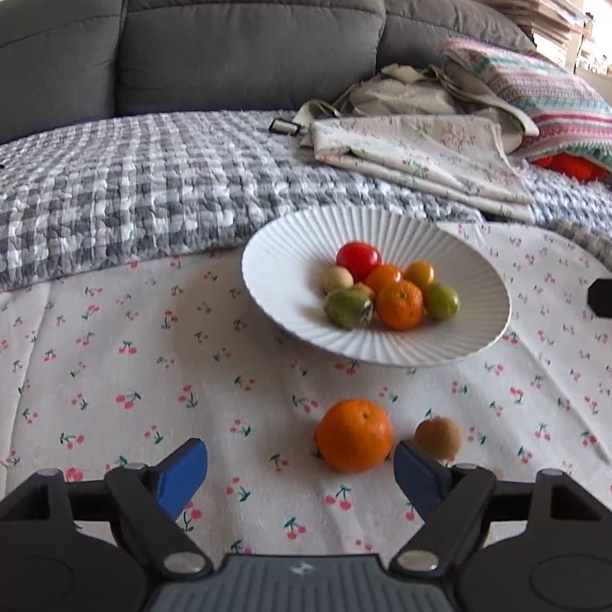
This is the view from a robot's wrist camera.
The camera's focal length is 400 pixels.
estimated width of the red tomato located at x=360, y=258 (centimeters) ... 3.3
the green fruit located at x=348, y=308 / the red tomato located at x=360, y=258 distance (centimeters) ... 7.4
the large orange located at x=354, y=438_width (centimeters) ... 4.3
the green fruit located at x=348, y=308 span across (centimeters) ... 3.5
the red tomato located at x=360, y=258 camera distance (centimeters) ... 32.7
